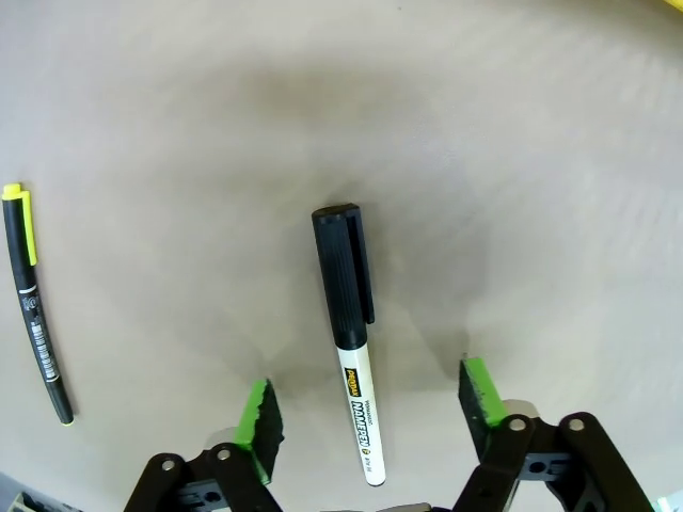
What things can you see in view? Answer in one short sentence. I can see two pens or markers on a pale surface, my gripper's black and green fingers, and bits of other objects at the corners.
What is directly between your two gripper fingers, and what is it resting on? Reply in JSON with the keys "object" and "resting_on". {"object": "black and white marker", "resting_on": "pale flat surface"}
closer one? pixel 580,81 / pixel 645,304 pixel 580,81
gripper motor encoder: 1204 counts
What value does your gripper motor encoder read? 1204 counts
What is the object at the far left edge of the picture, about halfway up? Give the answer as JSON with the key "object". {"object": "black pen with a yellow clip"}
